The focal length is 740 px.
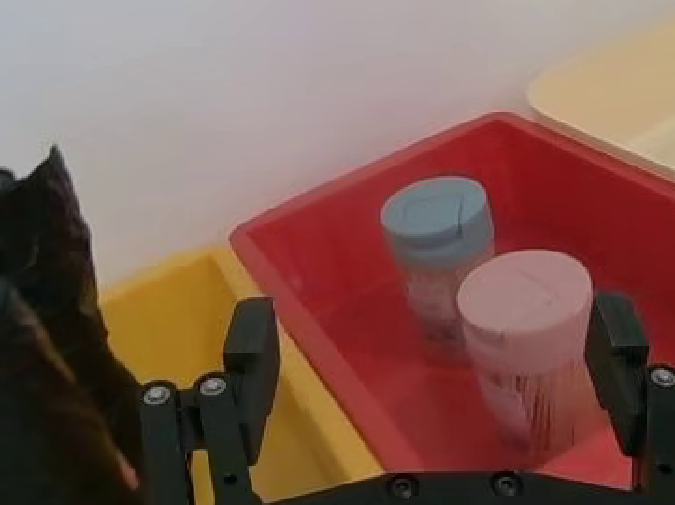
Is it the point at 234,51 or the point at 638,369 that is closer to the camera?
the point at 638,369

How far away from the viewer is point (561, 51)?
496 millimetres

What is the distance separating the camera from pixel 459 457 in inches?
12.90

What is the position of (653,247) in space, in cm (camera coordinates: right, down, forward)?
(15.4, -0.2, 34.5)

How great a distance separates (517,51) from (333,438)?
32.1 cm

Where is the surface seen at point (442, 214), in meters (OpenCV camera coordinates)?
(0.049, -0.018, 0.337)

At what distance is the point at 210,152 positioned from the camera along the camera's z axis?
1.419 ft

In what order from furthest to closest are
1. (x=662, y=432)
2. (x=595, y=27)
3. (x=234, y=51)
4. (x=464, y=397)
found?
1. (x=595, y=27)
2. (x=234, y=51)
3. (x=464, y=397)
4. (x=662, y=432)

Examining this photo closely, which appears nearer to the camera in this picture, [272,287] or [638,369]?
[638,369]

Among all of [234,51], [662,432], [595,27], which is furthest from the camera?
[595,27]

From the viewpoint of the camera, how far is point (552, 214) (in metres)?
0.421

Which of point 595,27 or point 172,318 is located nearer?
point 172,318

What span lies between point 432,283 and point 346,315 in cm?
10.7

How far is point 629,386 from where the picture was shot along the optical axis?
15.0 cm

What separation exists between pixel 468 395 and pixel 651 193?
132 millimetres

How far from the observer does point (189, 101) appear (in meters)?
0.419

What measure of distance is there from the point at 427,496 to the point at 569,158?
30.1 cm

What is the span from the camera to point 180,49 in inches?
16.02

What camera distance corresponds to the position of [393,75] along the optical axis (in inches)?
18.01

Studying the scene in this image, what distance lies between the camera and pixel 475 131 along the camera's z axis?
1.435 ft

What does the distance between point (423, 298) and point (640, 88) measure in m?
0.262

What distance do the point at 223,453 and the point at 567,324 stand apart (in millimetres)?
152

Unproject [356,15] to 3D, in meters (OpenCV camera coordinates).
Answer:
(0.012, -0.140, 0.436)
